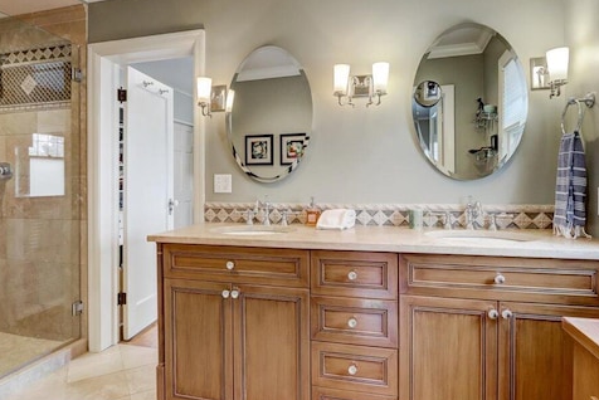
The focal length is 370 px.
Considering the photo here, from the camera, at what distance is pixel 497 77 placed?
1.98m

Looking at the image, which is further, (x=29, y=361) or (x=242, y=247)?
(x=29, y=361)

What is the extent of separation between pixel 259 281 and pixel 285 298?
14 centimetres

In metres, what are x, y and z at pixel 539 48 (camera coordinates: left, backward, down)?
(-1.26, -1.92, -0.80)

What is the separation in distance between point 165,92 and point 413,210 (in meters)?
2.38

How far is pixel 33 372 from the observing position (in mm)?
2289

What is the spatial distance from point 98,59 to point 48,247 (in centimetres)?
141

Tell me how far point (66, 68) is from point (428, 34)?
2.47 meters

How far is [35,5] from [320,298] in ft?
9.39

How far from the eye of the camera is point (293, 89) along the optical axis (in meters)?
2.24

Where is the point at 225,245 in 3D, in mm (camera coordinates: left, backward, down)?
(349, -1746, 213)

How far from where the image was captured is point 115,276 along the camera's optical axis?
2719 millimetres

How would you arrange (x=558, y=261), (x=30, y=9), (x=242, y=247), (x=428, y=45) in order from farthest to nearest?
(x=30, y=9) → (x=428, y=45) → (x=242, y=247) → (x=558, y=261)

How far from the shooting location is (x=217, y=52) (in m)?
2.36

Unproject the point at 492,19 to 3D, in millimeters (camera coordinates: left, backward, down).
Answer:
(-1044, -1964, -981)

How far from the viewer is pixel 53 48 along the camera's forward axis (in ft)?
8.39

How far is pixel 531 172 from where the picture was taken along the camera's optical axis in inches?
77.1

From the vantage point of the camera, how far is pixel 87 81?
258cm

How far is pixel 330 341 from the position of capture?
1.65m

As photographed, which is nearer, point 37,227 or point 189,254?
point 189,254

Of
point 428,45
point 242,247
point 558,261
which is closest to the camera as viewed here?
point 558,261

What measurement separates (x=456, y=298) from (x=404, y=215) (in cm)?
66

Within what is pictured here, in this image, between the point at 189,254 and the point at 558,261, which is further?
the point at 189,254
